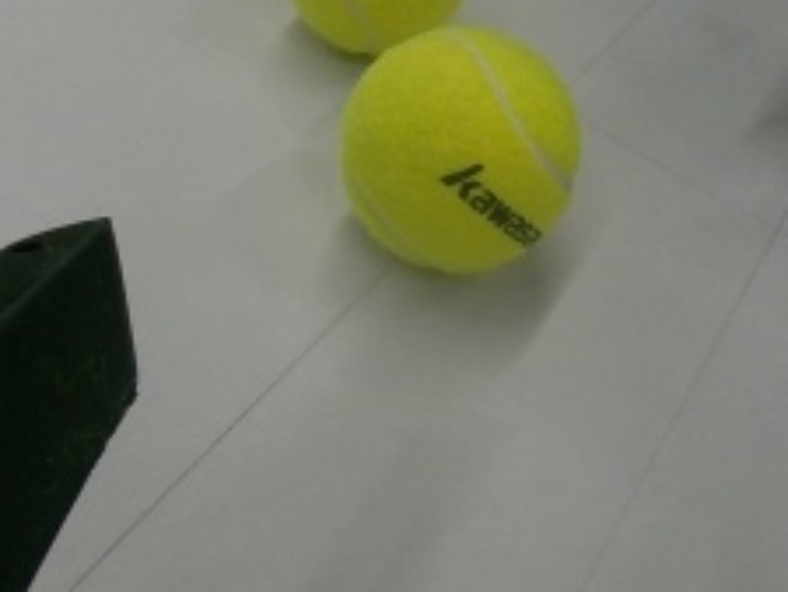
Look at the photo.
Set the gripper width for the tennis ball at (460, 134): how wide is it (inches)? Around 2.4in, I'd say.
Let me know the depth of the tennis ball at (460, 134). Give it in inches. 7.2in or so.
